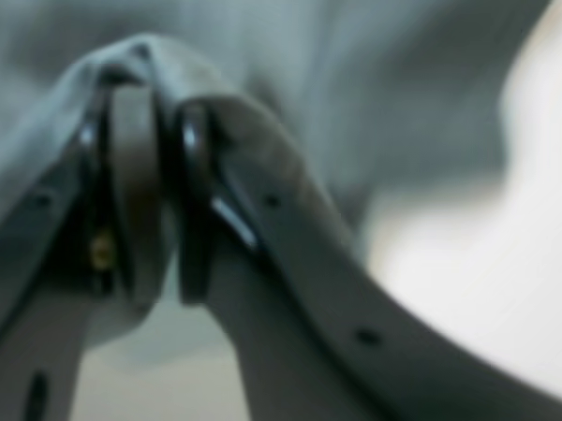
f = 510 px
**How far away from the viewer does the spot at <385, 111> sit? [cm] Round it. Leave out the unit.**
22

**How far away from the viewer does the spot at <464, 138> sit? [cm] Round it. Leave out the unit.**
22

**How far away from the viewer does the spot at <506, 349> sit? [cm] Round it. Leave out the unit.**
22

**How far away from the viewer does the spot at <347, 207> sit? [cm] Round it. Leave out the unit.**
21

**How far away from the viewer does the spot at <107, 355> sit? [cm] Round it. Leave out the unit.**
21

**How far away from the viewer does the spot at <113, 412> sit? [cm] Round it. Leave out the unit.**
20

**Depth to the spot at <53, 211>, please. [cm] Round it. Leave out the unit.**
8

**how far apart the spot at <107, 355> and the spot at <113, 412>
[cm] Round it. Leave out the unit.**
2

